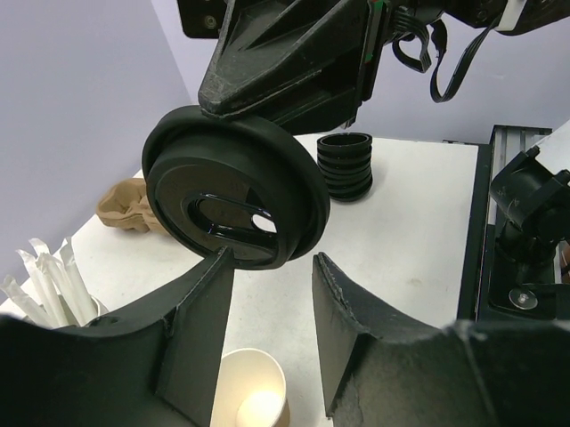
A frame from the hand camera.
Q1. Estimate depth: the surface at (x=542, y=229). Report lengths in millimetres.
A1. 374 millimetres

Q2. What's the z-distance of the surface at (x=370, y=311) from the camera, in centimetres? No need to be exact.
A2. 8 centimetres

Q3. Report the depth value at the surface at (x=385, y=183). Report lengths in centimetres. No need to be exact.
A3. 62 centimetres

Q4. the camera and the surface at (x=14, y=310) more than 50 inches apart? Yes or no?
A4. No

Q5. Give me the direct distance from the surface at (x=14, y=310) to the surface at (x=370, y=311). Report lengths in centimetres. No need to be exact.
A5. 71 centimetres

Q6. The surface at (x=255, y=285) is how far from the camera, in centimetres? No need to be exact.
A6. 53 centimetres

